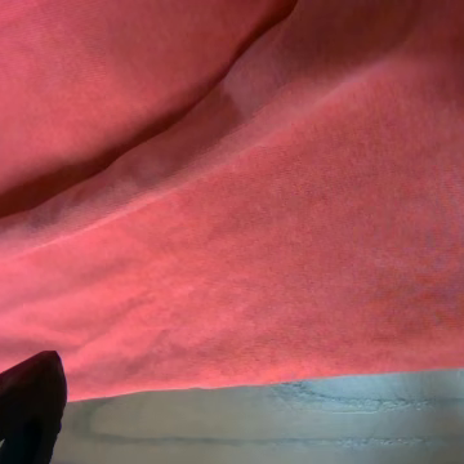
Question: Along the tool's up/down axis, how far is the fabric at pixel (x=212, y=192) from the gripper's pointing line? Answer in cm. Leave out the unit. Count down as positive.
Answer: -2.0

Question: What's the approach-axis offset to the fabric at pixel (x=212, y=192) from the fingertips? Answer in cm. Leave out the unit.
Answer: 7.2

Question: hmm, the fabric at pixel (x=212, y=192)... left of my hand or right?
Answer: left

